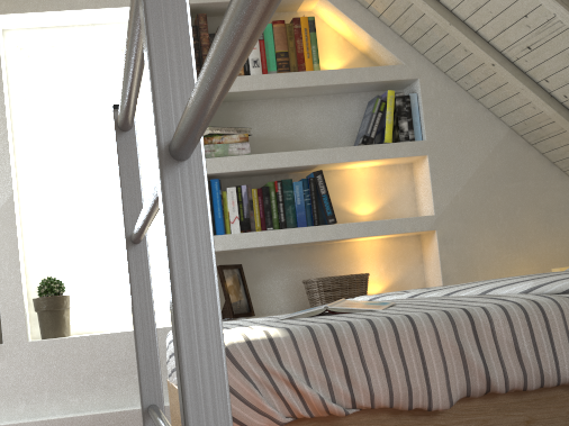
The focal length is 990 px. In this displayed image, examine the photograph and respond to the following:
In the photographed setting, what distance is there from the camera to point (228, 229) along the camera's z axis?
411 cm

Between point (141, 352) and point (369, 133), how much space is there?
9.64ft

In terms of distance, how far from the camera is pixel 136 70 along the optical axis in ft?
3.58

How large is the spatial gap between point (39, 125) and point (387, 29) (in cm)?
156

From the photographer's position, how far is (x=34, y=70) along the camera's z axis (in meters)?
4.29

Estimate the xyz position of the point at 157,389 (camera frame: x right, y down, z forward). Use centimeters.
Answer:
(-18, 26, 142)

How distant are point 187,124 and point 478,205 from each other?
3.82m

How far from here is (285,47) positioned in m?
4.22

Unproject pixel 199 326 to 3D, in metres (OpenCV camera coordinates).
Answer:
(-0.06, 0.08, 0.67)

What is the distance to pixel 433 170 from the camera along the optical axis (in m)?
4.25

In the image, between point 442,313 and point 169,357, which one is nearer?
point 442,313

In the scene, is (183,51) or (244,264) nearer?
(183,51)

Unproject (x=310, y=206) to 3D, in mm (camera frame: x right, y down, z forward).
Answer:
(110, -27, 4174)

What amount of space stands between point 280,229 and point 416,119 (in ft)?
2.54

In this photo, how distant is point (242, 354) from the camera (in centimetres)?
215

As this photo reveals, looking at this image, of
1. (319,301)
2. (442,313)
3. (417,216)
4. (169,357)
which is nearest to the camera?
(442,313)

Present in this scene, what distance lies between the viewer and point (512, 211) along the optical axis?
4.30 meters

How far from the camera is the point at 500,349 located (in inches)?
88.9

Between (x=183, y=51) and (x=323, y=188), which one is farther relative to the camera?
(x=323, y=188)

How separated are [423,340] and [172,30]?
1640 millimetres

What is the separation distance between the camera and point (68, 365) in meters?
3.88

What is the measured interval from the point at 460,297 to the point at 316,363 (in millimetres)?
570

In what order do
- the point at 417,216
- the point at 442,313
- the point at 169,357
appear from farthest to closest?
the point at 417,216 → the point at 169,357 → the point at 442,313
